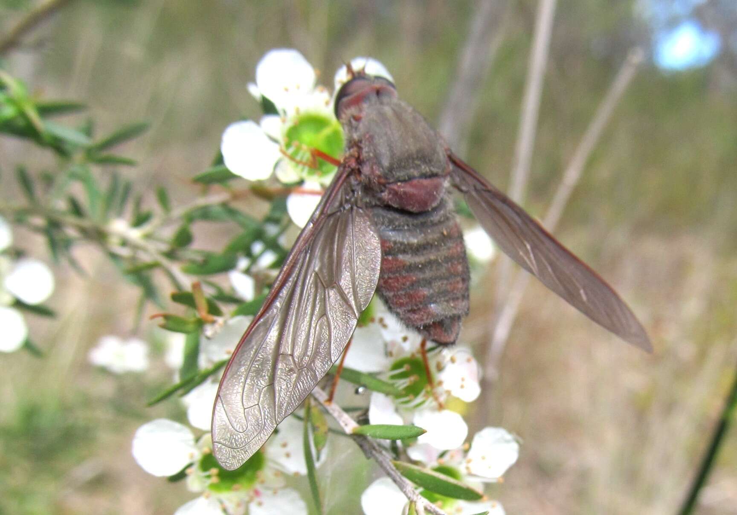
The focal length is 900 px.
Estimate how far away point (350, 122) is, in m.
0.061
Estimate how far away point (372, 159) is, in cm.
5.9
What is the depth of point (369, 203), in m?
0.059
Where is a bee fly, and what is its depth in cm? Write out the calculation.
Location: (386, 260)
Endpoints: (212, 419), (492, 186)
Size in pixels = √((492 - 212)² + (419 - 186)²) = 364 px
Physical size ≈ 2.3 cm
Distance from the camera = focal length × physical size / size in pixels = 900 × 2.3 / 364 = 5.7 cm
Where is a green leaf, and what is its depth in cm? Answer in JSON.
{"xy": [437, 482], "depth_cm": 5.0}
